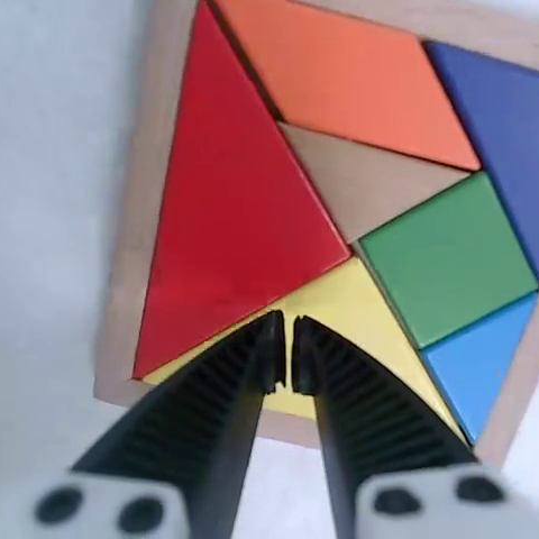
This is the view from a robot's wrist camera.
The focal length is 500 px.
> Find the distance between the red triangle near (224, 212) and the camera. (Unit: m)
0.127 metres
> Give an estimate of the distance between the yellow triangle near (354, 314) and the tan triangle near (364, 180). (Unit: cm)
3.6 centimetres
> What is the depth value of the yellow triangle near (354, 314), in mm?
135 millimetres
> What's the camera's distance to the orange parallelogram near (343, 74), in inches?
4.6 inches
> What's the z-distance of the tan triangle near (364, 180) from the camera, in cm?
12.4 centimetres
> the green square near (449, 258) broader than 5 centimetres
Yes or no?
No
